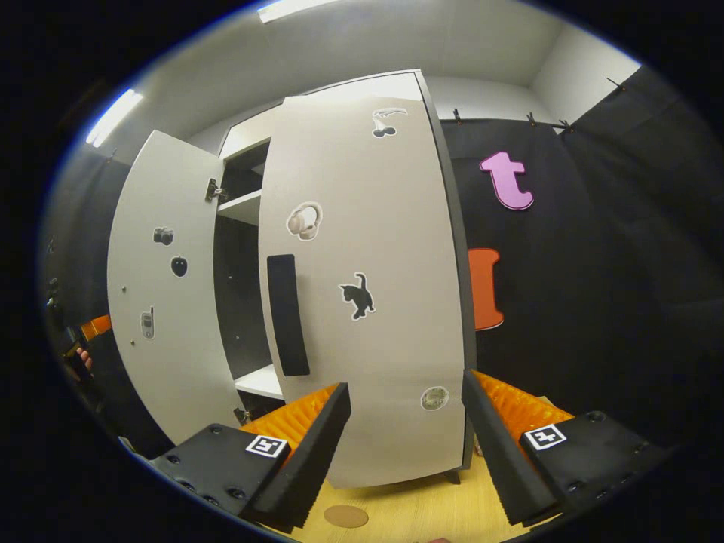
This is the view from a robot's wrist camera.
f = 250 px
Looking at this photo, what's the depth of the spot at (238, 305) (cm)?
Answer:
approximately 56.1 cm
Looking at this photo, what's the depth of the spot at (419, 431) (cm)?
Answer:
approximately 29.9 cm
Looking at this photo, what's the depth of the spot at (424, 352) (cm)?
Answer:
approximately 31.0 cm
